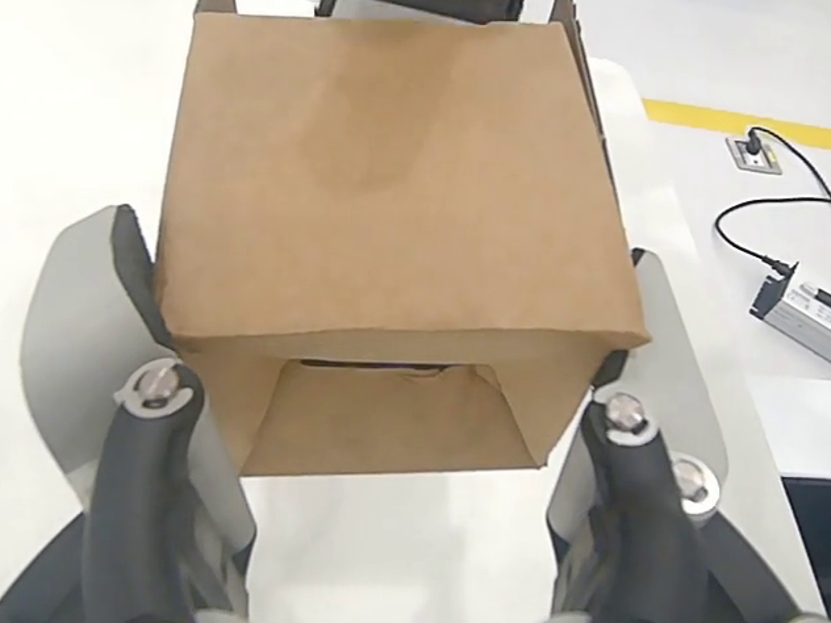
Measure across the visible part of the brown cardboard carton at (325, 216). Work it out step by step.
Physical size ≈ 7.8 cm
Endpoints: (162, 216), (618, 216)
Size in pixels = 618 − 162 = 456 px
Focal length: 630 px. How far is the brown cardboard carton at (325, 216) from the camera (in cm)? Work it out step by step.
Depth = focal length × physical size / size in pixels = 630 × 7.8 / 456 = 10.8 cm
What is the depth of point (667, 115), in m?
1.654
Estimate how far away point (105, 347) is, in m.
0.087
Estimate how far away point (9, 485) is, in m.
0.277
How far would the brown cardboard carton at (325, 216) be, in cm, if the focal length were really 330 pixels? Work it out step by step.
Depth = focal length × physical size / size in pixels = 330 × 7.8 / 456 = 5.6 cm
